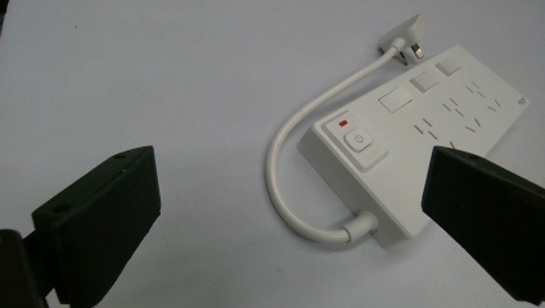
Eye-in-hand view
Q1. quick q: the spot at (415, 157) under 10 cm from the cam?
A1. no

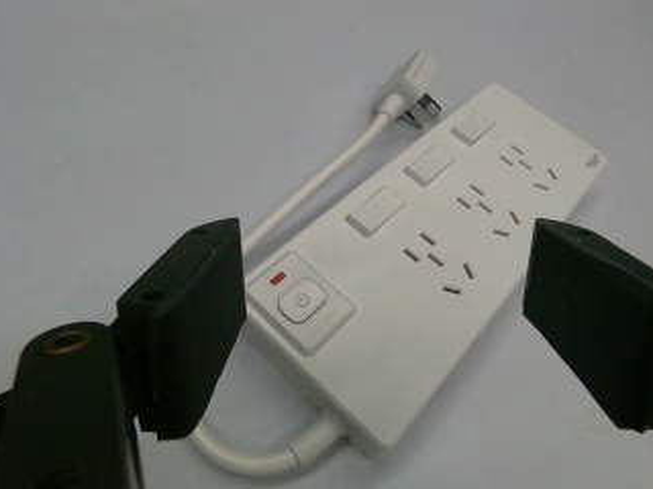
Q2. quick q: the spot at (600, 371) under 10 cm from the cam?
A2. yes

